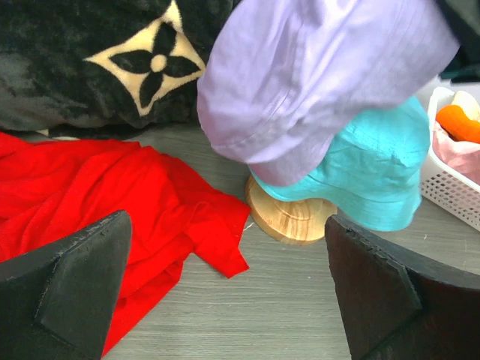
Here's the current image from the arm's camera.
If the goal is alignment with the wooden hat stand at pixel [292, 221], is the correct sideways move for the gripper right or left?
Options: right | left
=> right
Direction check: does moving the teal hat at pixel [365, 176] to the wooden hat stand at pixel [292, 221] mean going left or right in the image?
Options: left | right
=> left
